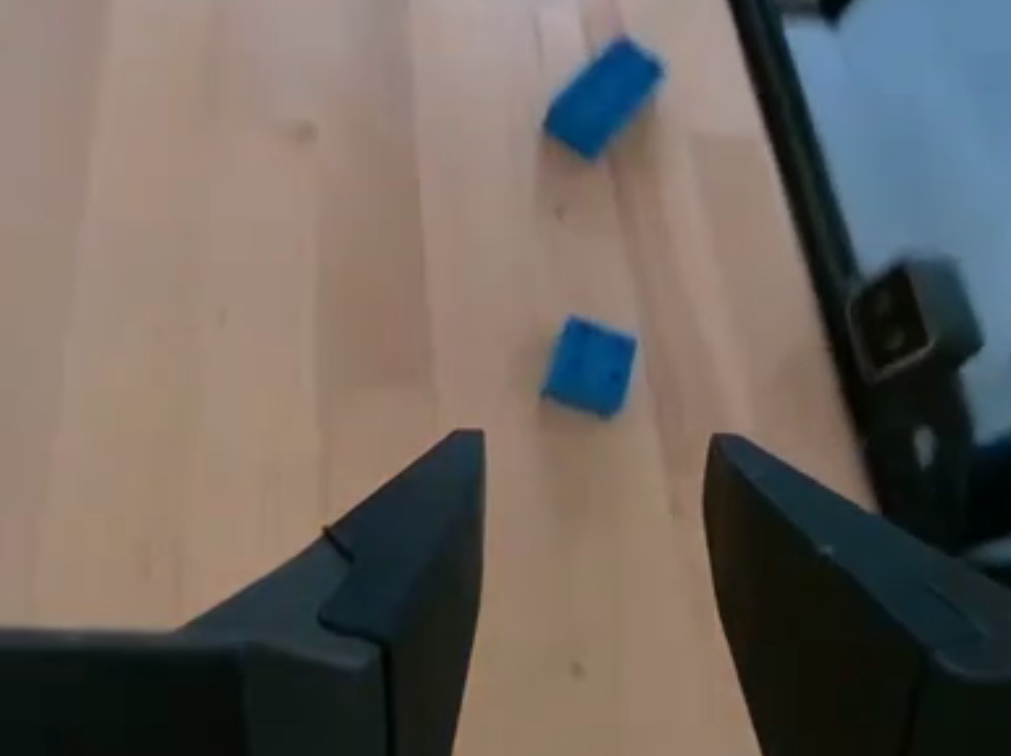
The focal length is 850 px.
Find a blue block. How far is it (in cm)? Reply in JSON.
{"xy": [613, 87], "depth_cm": 42.7}
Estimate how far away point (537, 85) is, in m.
0.44
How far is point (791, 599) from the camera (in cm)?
7.6
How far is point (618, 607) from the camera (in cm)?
32.9
